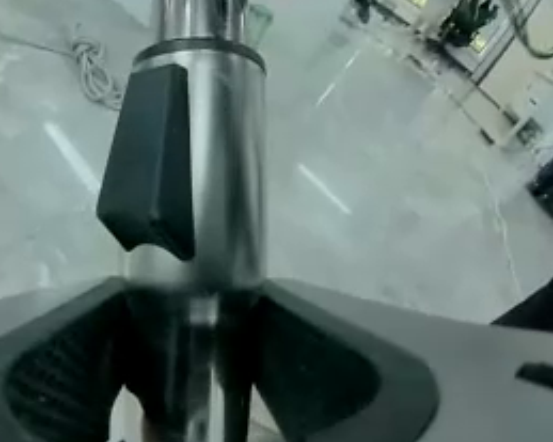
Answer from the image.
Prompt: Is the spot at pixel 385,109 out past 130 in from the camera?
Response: no

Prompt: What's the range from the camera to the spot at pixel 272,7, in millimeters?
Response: 941 mm

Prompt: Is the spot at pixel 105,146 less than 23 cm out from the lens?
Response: no

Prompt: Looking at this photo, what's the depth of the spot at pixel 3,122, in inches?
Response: 14.3 in

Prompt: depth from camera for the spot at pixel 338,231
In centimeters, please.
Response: 68.2 cm

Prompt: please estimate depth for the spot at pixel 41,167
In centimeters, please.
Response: 37.8 cm

